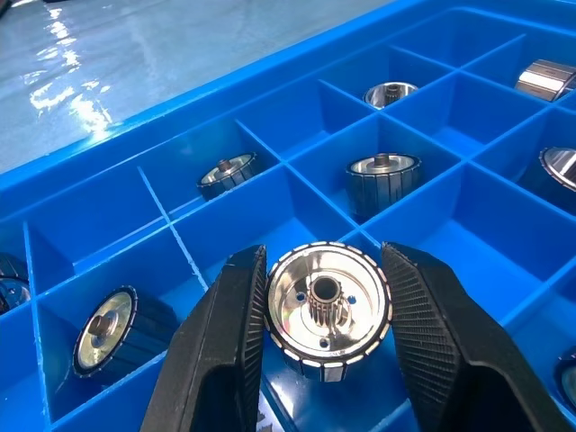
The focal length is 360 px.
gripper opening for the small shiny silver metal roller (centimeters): 4
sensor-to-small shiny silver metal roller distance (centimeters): 9
